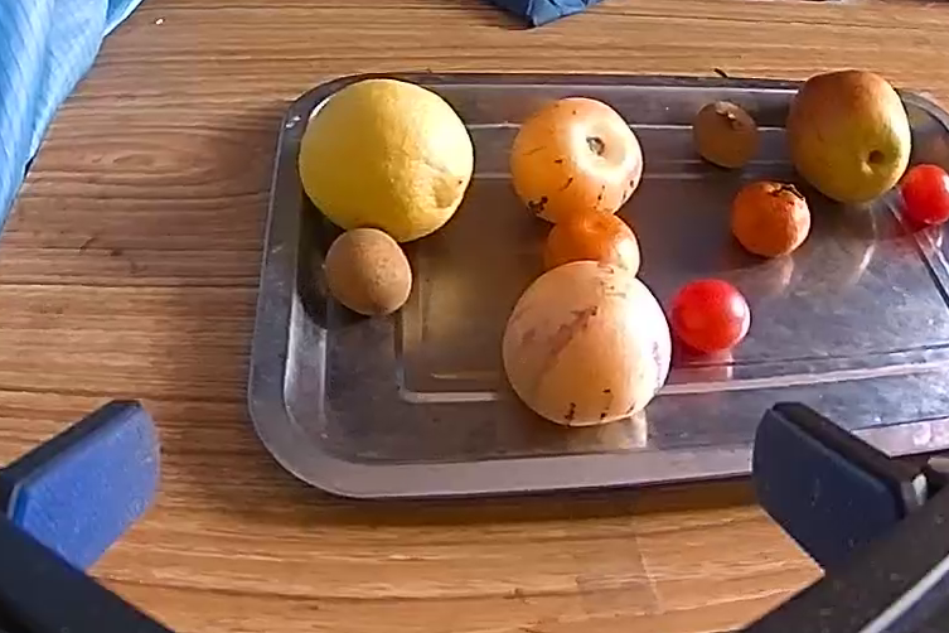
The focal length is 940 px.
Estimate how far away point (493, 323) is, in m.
0.309
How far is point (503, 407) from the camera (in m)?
0.281
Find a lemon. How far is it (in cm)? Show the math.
Position in the image: (387, 154)
Edge pixels: (302, 137), (470, 178)
Apparent size = √((470 - 302)² + (178 - 137)²) = 173 px
Real size ≈ 5.9 cm
Distance = focal length · real size / apparent size = 940 · 5.9 / 173 = 32.1 cm
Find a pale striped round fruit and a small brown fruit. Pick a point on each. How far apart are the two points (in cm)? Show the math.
Pale striped round fruit: pixel (584, 336), depth ≈ 25.5 cm
Small brown fruit: pixel (367, 267), depth ≈ 29.8 cm
Difference in the image plane ≈ 6.6 cm
Depth difference = 29.8 - 25.5 = 4.3 cm
Distance = √(difference in the image plane² + depth difference²) = √(6.6² + 4.3²) = 7.9 cm
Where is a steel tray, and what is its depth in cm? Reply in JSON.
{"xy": [948, 336], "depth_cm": 30.9}
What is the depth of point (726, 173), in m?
0.380
